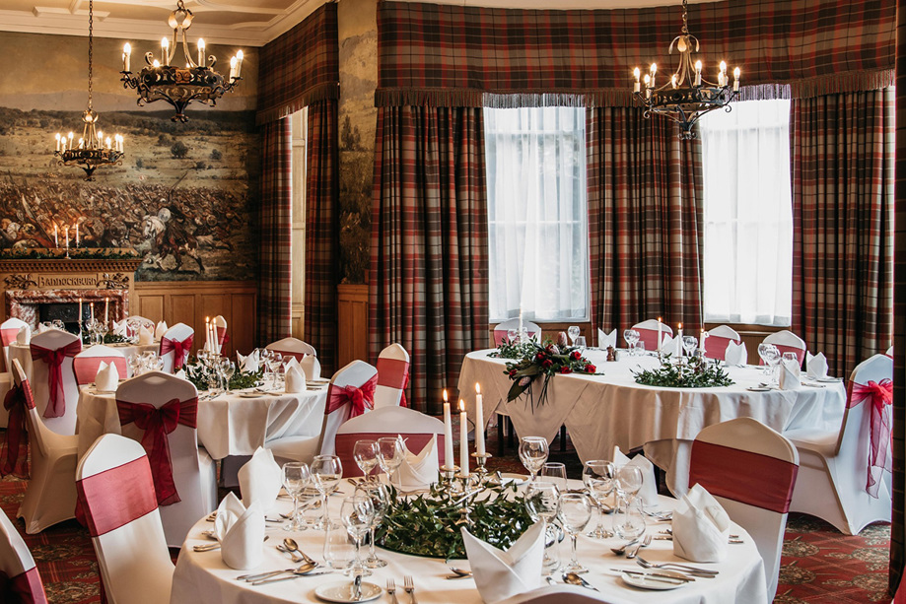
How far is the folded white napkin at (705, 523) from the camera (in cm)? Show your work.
Endpoints: (698, 484), (698, 562)
Real size ≈ 21.3 cm
Size in the image = 562 − 484 = 78 px
Focal length ≈ 850 px
Depth = focal length × real size ÷ size in the image = 850 × 21.3 ÷ 78 = 232.1 cm
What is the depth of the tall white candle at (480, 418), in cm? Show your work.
Endpoints: (477, 382), (480, 453)
Real size ≈ 21.4 cm
Size in the image = √((480 − 477)² + (453 − 382)²) = 71 px
Depth = focal length × real size ÷ size in the image = 850 × 21.4 ÷ 71 = 256.2 cm
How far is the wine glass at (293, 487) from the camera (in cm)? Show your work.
Endpoints: (290, 462), (298, 529)
Real size ≈ 20.2 cm
Size in the image = √((298 − 290)² + (529 − 462)²) = 67 px
Depth = focal length × real size ÷ size in the image = 850 × 20.2 ÷ 67 = 256.3 cm
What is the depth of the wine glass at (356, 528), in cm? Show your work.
Endpoints: (357, 495), (357, 575)
Real size ≈ 20.2 cm
Size in the image = 575 − 495 = 80 px
Depth = focal length × real size ÷ size in the image = 850 × 20.2 ÷ 80 = 214.6 cm
